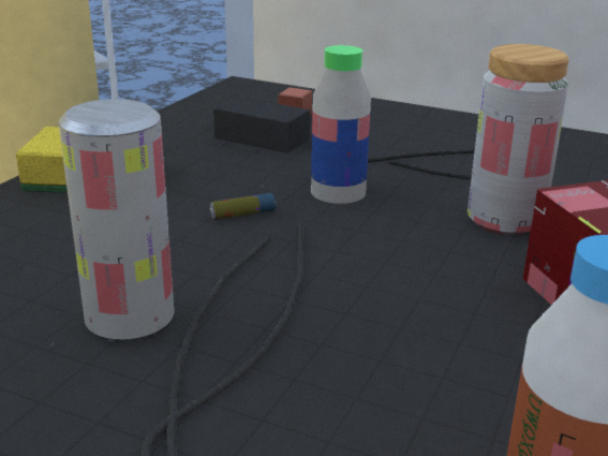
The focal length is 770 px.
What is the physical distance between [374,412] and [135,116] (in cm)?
20.1

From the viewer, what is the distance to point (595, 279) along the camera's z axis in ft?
0.877

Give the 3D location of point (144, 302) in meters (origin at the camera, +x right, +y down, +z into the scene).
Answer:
(-0.092, 0.042, 0.446)

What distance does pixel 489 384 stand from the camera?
426 millimetres

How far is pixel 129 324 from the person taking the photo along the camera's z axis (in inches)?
17.67

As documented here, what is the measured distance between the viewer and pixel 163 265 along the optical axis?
1.476ft

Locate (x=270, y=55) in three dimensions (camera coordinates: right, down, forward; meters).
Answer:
(-0.044, -0.231, 1.034)

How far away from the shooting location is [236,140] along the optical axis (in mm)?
761

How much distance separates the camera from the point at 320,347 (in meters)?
0.456

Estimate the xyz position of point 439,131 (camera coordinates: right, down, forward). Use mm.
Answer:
(142, -101, 804)

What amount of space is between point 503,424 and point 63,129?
27.5 centimetres

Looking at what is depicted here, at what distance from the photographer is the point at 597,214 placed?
1.524 ft

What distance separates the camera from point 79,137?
0.399 m

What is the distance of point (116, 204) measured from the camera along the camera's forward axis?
415 mm
